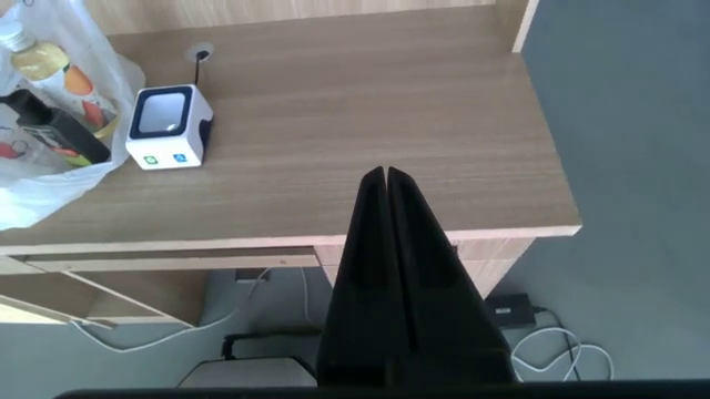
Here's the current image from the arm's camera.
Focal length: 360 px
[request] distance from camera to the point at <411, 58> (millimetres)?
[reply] Its depth is about 639 mm.
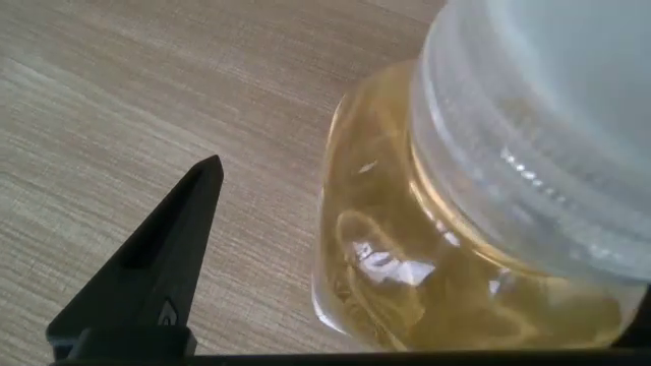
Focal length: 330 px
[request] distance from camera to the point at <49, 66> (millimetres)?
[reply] Its depth is about 219 mm.
